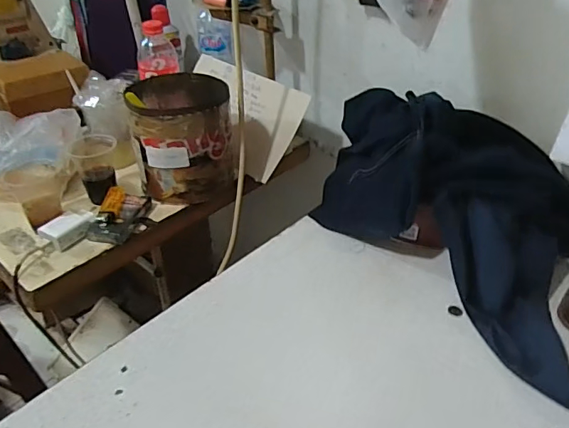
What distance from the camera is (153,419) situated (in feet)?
1.44

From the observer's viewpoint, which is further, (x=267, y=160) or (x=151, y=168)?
(x=267, y=160)

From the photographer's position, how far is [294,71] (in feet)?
2.86

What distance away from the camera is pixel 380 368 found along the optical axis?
489 mm

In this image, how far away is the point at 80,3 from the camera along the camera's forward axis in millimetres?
1029

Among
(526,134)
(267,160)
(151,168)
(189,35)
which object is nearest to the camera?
(526,134)

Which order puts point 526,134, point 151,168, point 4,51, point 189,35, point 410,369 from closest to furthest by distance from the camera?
1. point 410,369
2. point 526,134
3. point 151,168
4. point 4,51
5. point 189,35

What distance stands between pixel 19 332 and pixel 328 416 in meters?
1.24

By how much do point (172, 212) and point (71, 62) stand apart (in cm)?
44.2

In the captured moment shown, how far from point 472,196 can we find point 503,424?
0.24m

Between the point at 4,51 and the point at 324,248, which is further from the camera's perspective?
the point at 4,51

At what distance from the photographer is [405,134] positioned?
60.5 centimetres

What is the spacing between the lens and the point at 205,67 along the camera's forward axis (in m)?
0.90

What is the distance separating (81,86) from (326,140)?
44.6cm

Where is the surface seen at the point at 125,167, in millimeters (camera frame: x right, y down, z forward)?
(-273, -80, 818)

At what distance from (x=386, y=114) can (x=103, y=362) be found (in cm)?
45.0

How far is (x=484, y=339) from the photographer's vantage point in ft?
1.64

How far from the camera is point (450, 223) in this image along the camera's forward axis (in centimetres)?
53.9

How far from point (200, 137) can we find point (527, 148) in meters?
0.44

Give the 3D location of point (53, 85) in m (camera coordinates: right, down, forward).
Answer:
(-0.431, -0.240, 0.883)

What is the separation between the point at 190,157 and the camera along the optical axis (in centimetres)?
68.5

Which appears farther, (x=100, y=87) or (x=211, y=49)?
(x=211, y=49)

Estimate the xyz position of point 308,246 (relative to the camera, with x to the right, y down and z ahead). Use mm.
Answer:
(31, 41, 627)
